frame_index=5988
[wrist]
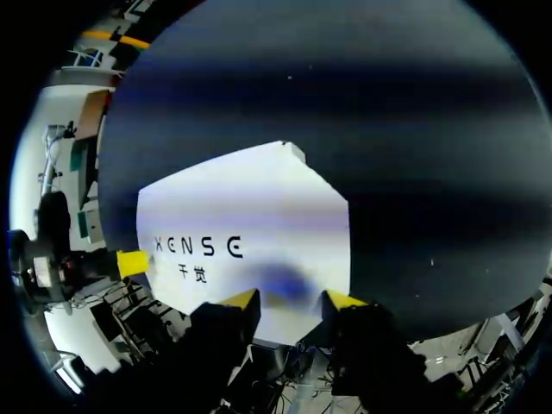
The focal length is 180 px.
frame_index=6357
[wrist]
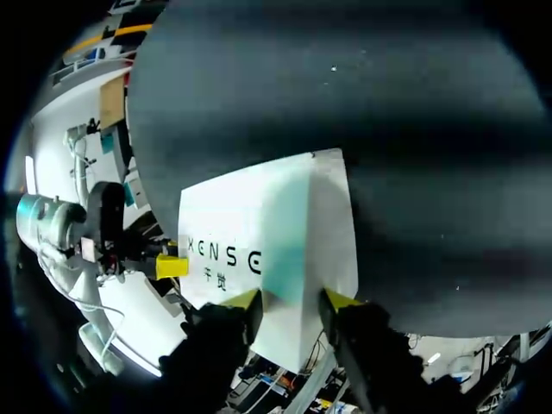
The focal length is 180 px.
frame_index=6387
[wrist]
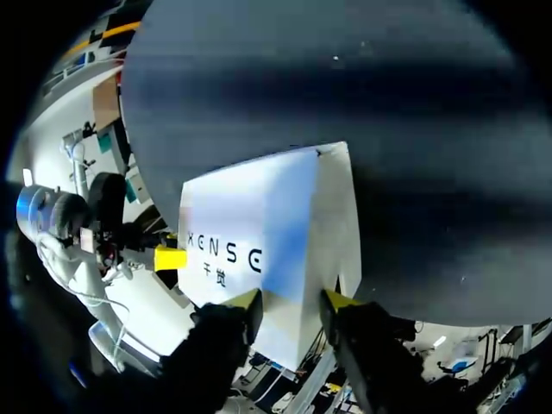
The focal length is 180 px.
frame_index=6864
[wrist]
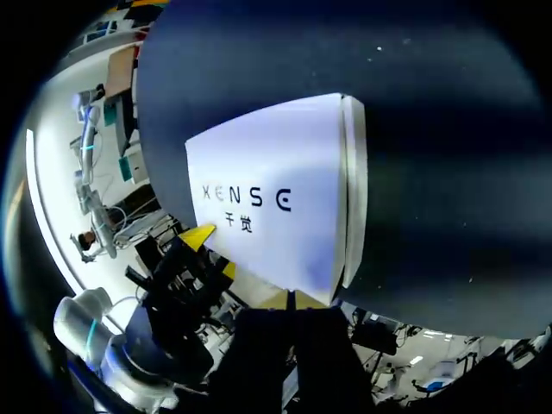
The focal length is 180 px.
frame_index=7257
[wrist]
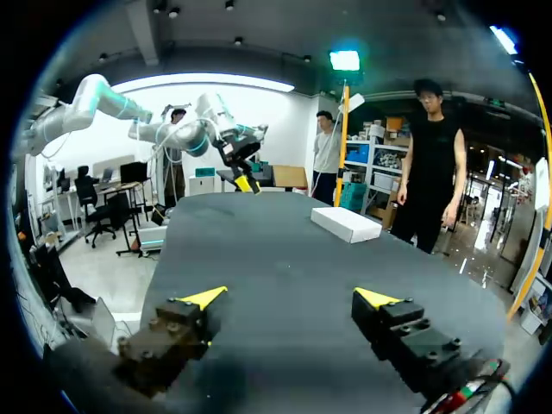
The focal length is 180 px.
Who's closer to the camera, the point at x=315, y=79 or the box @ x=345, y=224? the box @ x=345, y=224
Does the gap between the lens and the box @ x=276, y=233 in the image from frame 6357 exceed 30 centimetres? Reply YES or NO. NO
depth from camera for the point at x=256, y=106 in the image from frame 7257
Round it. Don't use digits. three hundred six centimetres
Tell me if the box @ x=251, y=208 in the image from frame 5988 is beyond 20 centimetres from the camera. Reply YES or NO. NO
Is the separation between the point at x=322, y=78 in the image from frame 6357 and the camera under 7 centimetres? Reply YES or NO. NO
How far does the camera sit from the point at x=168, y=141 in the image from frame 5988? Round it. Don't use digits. nineteen centimetres
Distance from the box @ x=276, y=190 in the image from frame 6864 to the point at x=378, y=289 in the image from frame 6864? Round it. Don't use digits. fifteen centimetres
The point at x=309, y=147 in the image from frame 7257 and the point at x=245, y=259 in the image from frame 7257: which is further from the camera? the point at x=309, y=147 in the image from frame 7257
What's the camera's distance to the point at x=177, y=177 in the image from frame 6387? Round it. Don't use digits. thirty centimetres
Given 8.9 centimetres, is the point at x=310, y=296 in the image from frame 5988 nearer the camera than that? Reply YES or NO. NO
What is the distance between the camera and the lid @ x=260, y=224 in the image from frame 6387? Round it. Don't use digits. eleven centimetres
